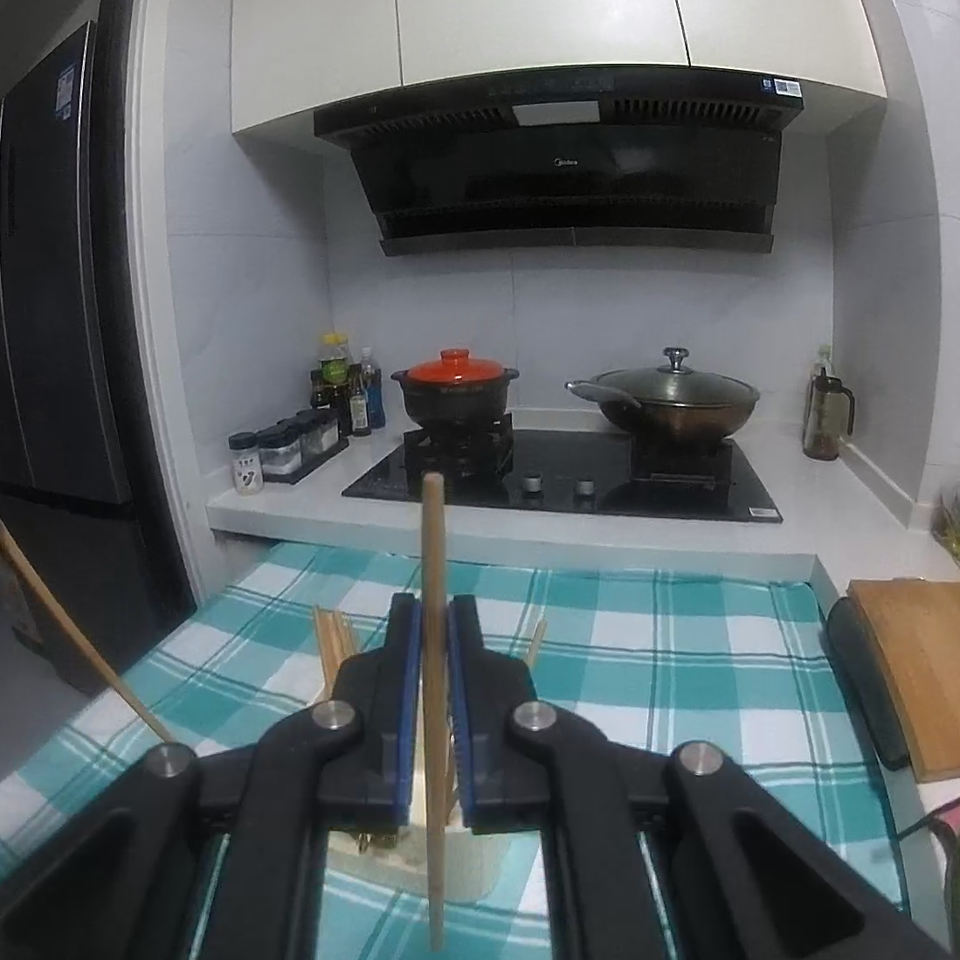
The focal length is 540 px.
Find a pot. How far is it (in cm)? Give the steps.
Position in the image: (451, 392)
Opposite edges: (401, 389), (508, 387)
Size in the image = √((508 - 401)² + (389 - 387)²) = 107 px
Physical size ≈ 20.1 cm
Depth = focal length · physical size / size in the image = 540 · 20.1 / 107 = 101.4 cm
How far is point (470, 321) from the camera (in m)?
1.246
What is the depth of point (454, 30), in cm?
69.3
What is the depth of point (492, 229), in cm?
105.8
